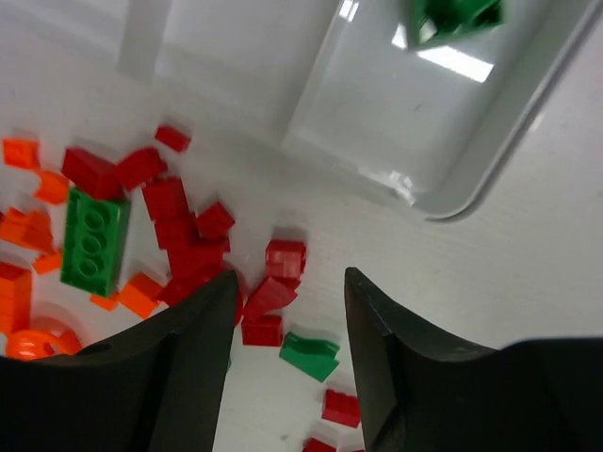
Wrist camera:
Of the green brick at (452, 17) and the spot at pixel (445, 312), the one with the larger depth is the spot at pixel (445, 312).
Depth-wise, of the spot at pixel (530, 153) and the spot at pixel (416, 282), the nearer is the spot at pixel (530, 153).
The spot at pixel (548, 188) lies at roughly 7 inches from the camera.
